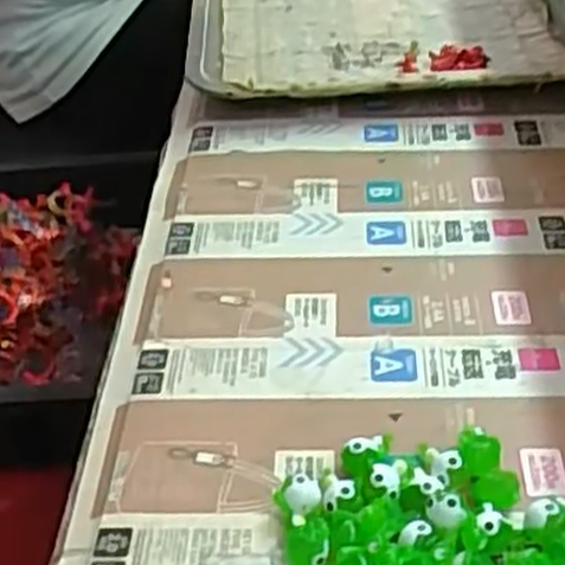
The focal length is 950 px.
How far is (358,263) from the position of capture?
18.27 inches

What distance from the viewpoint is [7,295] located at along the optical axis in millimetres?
767

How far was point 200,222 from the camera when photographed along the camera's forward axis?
1.643 ft

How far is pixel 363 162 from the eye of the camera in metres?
0.528

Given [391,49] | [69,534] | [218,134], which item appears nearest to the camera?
[69,534]

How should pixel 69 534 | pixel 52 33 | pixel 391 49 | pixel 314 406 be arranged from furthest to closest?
pixel 52 33, pixel 391 49, pixel 314 406, pixel 69 534

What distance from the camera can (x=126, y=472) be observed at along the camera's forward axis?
372 mm

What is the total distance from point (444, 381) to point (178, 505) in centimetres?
12.3

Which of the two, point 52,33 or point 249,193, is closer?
point 249,193

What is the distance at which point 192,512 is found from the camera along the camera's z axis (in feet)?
1.169

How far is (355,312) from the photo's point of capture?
17.08 inches

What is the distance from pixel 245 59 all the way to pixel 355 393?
12.09 inches

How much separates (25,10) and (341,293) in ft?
2.453

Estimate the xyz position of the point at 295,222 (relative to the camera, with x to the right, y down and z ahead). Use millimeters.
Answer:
(7, -31, 493)

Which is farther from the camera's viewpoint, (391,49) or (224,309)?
(391,49)

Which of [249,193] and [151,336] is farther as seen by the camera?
[249,193]

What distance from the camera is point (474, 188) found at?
502 mm

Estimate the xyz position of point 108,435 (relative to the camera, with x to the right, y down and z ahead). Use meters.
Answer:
(-0.072, 0.063, 0.392)

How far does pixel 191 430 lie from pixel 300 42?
1.115 ft

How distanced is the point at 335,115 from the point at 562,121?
13.3 centimetres

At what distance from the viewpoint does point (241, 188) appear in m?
0.519

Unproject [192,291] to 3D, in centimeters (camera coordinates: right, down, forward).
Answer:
(-4.3, 0.5, 45.5)

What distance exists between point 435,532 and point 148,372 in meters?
0.151
